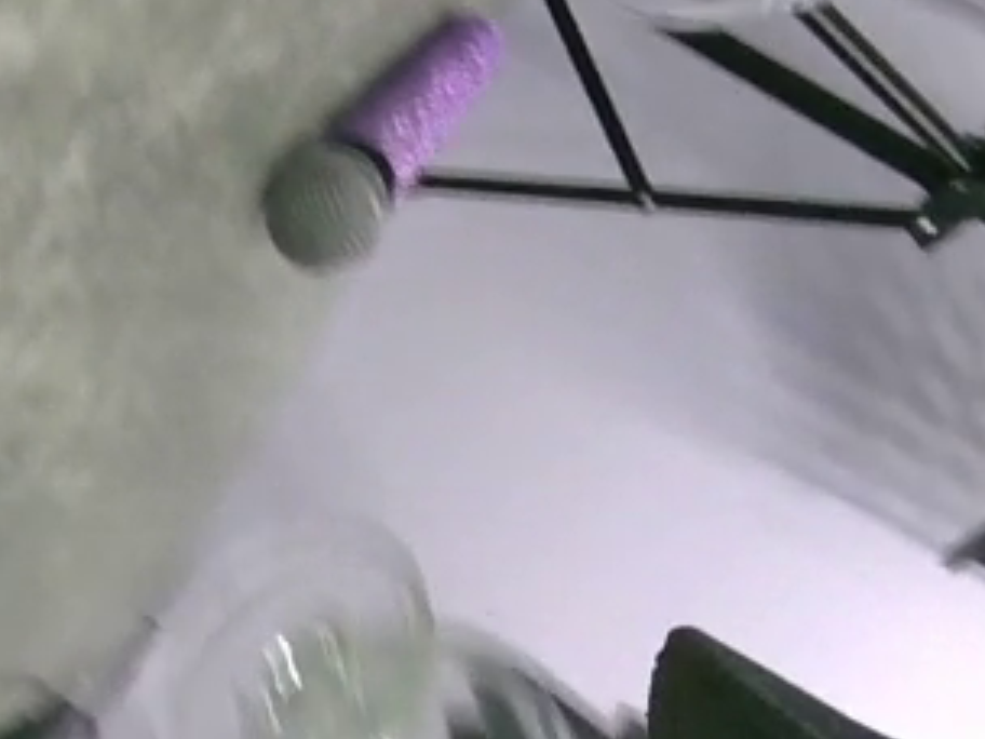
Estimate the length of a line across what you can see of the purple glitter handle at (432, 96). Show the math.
Real size ≈ 4.1 cm
Opposite edges: (397, 63), (459, 121)
Apparent size = √((459 - 397)² + (121 - 63)²) = 85 px
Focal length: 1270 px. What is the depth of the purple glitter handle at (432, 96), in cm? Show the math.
Distance = focal length · real size / apparent size = 1270 · 4.1 / 85 = 61.3 cm
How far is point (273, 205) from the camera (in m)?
0.536
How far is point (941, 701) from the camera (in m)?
0.915
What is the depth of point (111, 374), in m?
0.492
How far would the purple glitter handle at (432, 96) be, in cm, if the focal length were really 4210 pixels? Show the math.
Distance = focal length · real size / apparent size = 4210 · 4.1 / 85 = 203.1 cm
